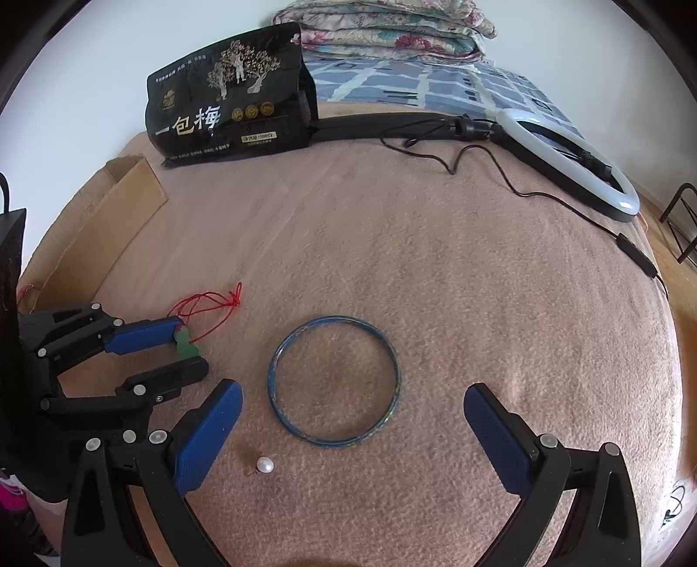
Which has the lower depth value, the black snack bag at x=230, y=100 or the pearl earring at x=264, y=465? Reply in plain English.
=> That would be the pearl earring.
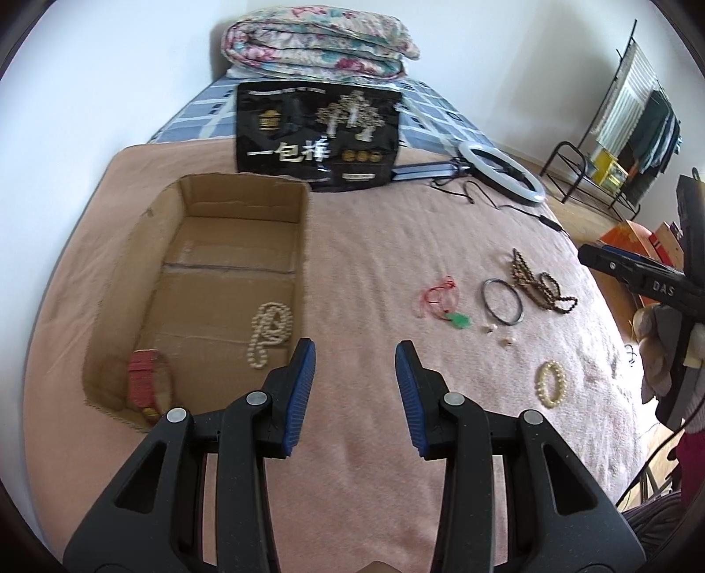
Which has the lower depth value, the black printed bag at x=317, y=132 or pixel x=443, y=439? Reply in plain English.
=> That would be pixel x=443, y=439.
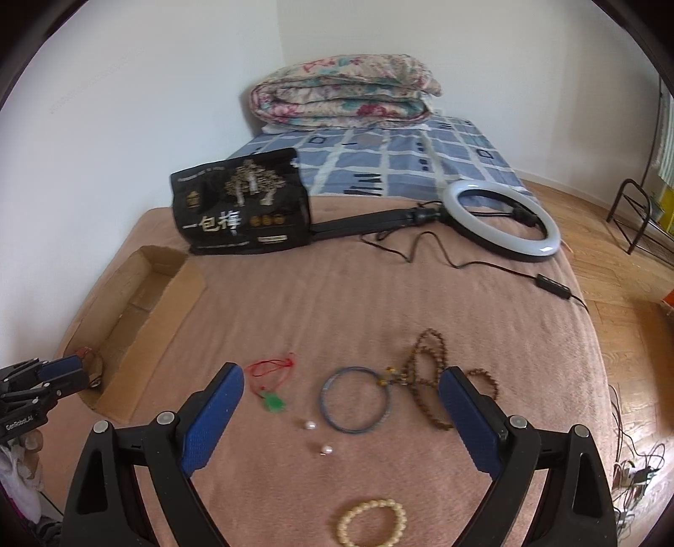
Which has the lower depth value, the folded floral quilt at x=346, y=93 or the green pendant at x=274, y=400? Reply in plain English.
=> That would be the green pendant.
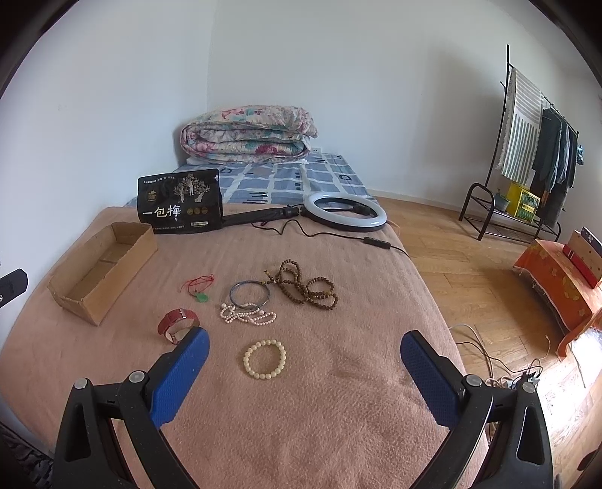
Which has the lower depth value, pixel x=336, y=188 or the green pendant at x=199, y=288? Reply in plain English.
=> That would be the green pendant at x=199, y=288.
